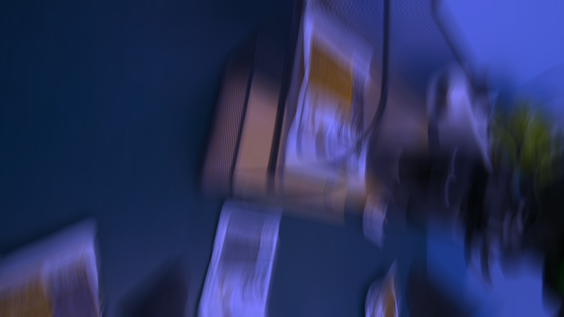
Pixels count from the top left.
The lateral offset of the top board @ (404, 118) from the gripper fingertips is 14.4 cm right.
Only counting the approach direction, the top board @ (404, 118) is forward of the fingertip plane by 22.8 cm.
